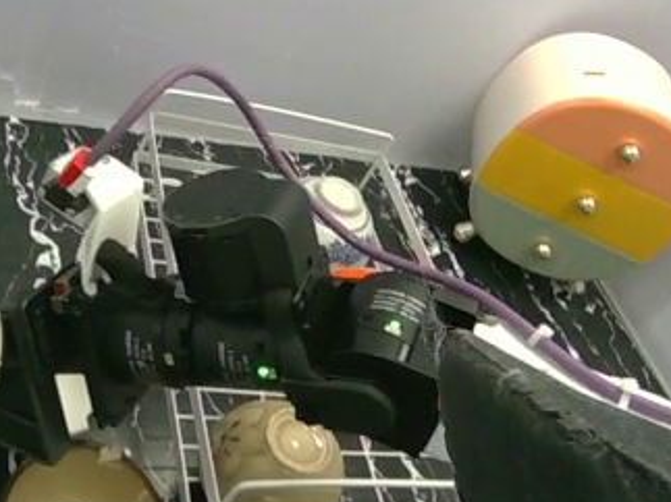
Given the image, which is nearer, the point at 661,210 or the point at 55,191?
the point at 55,191

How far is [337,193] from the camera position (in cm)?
80.6

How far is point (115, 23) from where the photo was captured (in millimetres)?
809

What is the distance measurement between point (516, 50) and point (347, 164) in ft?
0.790

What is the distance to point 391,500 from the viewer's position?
724 millimetres

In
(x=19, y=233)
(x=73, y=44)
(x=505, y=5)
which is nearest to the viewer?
(x=19, y=233)

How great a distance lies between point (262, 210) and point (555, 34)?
731mm

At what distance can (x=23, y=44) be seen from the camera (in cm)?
78.9

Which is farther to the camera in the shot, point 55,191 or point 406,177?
point 406,177

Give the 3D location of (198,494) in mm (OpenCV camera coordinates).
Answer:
(-104, 185, 613)

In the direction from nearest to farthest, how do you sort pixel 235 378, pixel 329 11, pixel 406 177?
pixel 235 378 < pixel 329 11 < pixel 406 177

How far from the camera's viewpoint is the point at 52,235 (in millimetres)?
742

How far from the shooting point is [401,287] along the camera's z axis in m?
0.427

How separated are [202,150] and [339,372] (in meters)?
0.573

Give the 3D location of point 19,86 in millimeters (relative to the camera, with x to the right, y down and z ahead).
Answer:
(-334, -176, 823)

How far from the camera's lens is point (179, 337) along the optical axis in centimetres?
43.2

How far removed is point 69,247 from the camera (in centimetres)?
74.2

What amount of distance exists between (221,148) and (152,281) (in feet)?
1.666

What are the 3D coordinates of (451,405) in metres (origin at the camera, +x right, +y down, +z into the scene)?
(0.019, 0.026, 0.144)

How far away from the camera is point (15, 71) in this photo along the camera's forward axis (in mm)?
808

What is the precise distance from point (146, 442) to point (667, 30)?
0.813 metres

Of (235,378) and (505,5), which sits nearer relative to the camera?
(235,378)

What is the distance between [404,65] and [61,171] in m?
0.622
